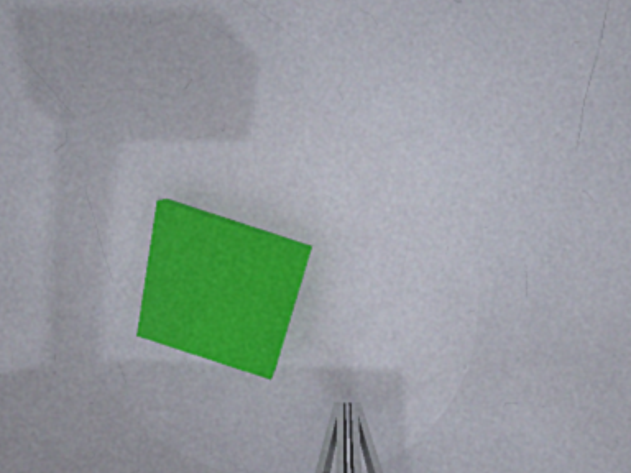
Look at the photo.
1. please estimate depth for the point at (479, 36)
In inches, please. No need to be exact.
3 in
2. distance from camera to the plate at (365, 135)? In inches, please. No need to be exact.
4 in
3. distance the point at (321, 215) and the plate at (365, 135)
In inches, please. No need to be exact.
1 in
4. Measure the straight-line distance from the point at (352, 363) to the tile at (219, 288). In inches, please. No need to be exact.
2 in
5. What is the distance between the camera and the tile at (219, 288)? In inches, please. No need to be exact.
4 in
